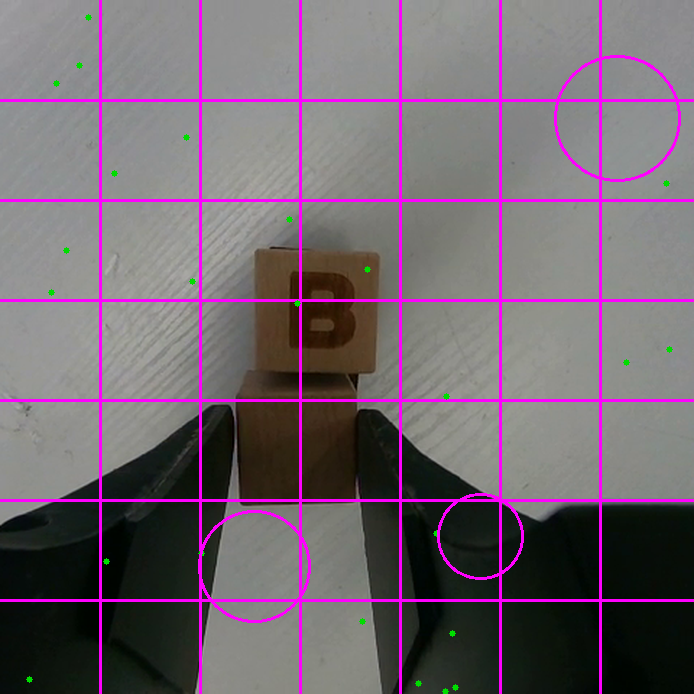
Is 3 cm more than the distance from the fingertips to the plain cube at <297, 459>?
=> Yes.
